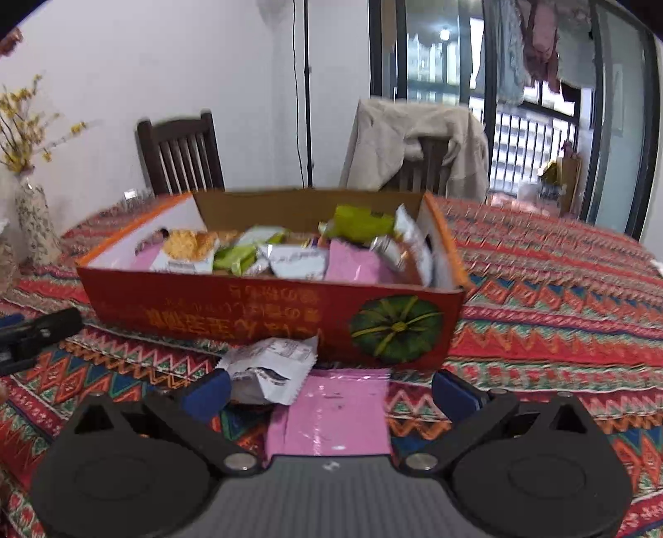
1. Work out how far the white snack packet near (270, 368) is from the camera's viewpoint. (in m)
0.167 m
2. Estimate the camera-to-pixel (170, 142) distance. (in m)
0.816 m
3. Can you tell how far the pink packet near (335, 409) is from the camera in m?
0.162 m
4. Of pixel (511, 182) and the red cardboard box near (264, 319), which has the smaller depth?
the red cardboard box near (264, 319)
